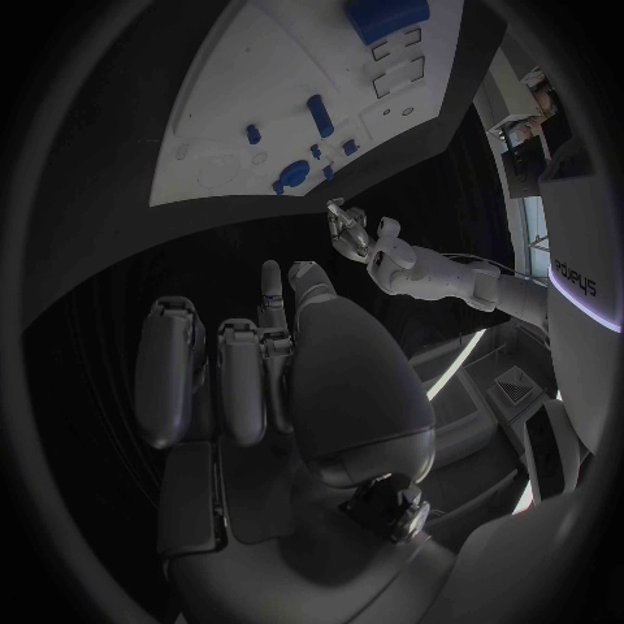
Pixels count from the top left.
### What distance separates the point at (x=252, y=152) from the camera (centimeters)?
19.6cm.

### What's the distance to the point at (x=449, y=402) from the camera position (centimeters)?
172.0cm.

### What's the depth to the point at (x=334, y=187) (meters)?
0.518m.

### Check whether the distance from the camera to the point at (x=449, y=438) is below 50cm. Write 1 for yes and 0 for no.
0

